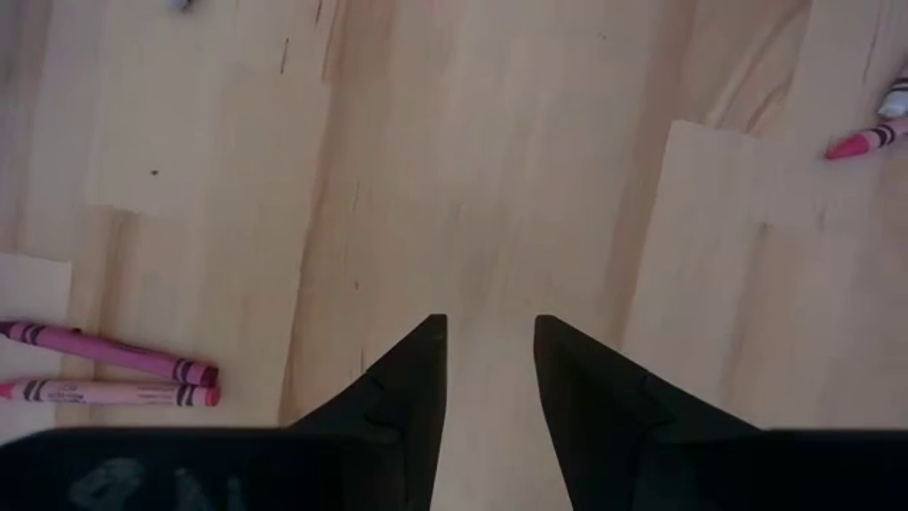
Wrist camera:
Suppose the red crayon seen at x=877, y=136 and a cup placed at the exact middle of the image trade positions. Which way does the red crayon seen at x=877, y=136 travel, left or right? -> Left.
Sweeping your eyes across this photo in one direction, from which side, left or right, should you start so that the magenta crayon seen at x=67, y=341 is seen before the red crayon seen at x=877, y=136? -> Left.
